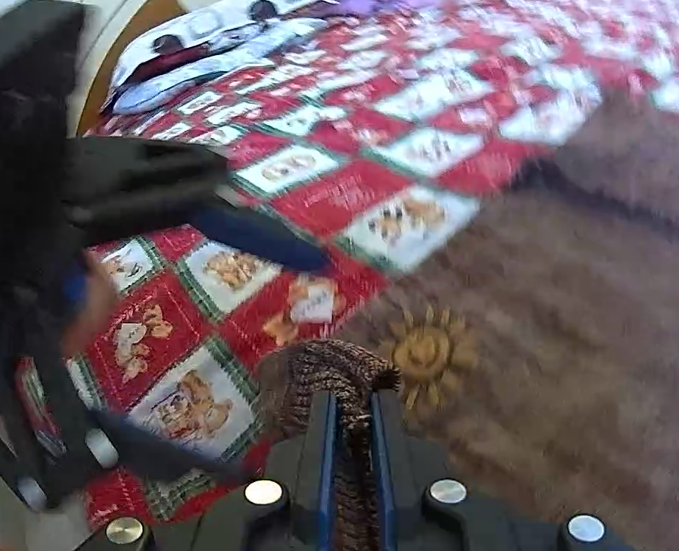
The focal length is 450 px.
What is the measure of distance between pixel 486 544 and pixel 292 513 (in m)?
0.036

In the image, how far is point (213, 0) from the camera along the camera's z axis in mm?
1139

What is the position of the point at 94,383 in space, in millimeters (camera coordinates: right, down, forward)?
(-175, 77, 279)

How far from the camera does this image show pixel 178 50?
0.899 metres

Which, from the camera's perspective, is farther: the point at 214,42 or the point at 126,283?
the point at 214,42

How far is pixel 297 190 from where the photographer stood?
0.405m

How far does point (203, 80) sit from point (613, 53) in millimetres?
817

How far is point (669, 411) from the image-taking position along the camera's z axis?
0.490 ft

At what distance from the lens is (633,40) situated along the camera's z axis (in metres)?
0.614

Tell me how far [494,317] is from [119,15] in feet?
4.248

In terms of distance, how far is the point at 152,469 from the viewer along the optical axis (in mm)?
148

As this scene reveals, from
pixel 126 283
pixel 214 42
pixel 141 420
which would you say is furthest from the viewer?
pixel 214 42

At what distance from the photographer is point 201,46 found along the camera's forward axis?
0.930 meters

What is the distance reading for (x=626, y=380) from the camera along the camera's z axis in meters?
0.170

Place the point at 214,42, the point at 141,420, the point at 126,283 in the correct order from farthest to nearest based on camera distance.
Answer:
the point at 214,42 > the point at 126,283 > the point at 141,420

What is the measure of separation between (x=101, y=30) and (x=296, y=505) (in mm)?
1343

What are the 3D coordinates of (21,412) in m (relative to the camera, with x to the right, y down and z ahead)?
(-0.123, 0.052, 0.135)

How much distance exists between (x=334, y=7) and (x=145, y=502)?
4.339 ft

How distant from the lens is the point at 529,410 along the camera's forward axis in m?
0.178

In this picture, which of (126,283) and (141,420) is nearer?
(141,420)

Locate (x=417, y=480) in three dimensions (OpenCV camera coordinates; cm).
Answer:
(1.5, 4.1, 8.2)

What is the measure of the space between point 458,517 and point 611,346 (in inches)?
6.37
